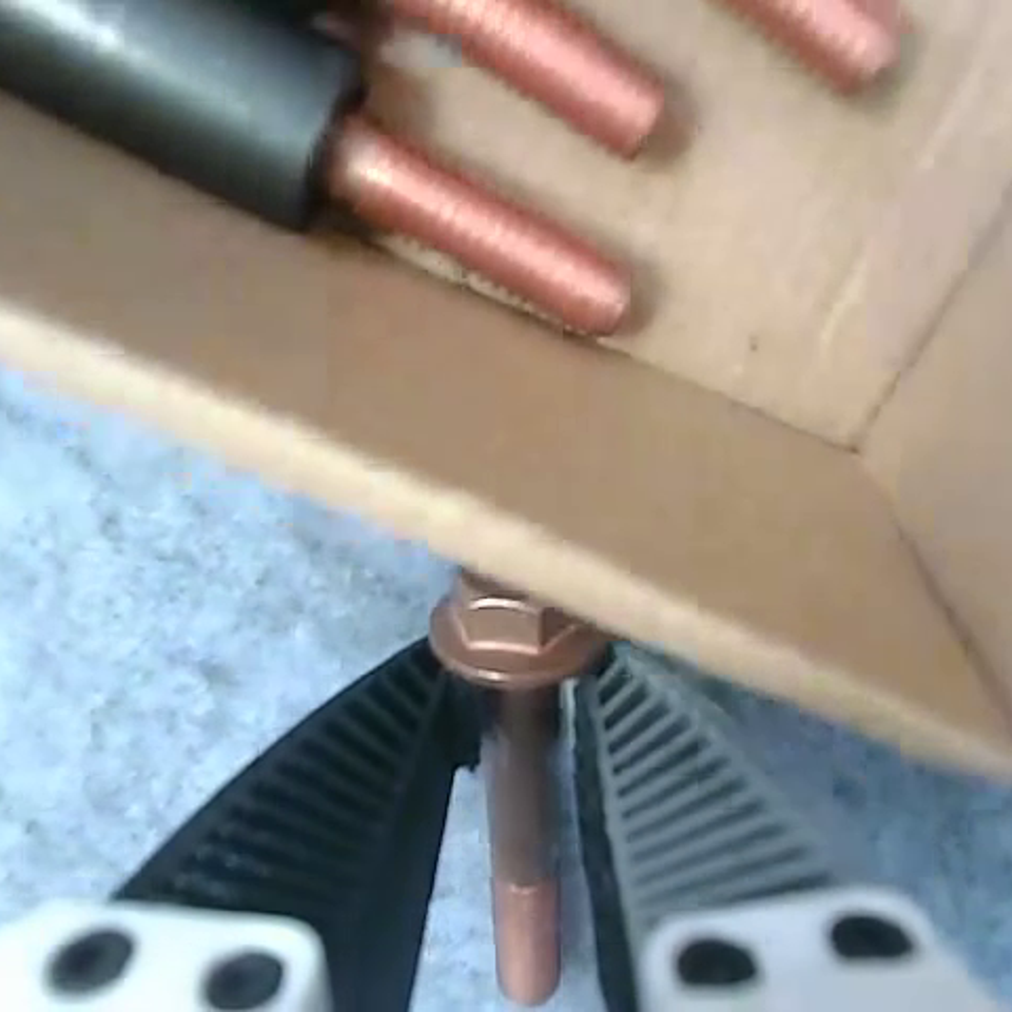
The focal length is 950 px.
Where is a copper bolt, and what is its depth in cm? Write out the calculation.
Position in the image: (382, 178)
Edge pixels: (331, 150), (626, 313)
Size in the image = √((626 - 331)² + (313 - 150)²) = 337 px
Actual size ≈ 3.2 cm
Depth = focal length · actual size / size in the image = 950 · 3.2 / 337 = 9.0 cm
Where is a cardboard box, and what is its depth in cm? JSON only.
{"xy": [882, 475], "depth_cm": 10.1}
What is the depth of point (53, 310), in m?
0.060
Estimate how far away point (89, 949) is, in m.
0.073
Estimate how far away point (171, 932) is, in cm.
7.3
